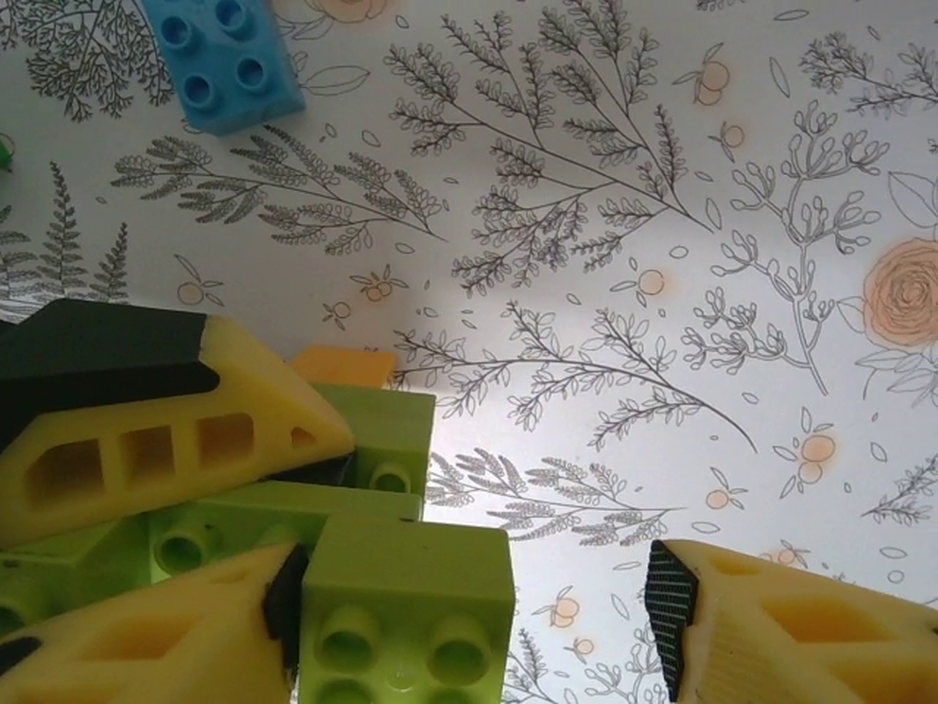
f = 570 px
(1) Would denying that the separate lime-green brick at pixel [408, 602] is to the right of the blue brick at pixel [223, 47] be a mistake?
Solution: yes
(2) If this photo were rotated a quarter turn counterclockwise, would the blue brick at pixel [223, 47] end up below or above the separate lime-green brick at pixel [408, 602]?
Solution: below
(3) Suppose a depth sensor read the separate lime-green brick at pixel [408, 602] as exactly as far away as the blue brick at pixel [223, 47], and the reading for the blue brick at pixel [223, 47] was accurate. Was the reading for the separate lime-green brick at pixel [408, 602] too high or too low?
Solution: too high
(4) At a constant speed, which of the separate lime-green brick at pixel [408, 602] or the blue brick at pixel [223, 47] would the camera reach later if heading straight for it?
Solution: the blue brick
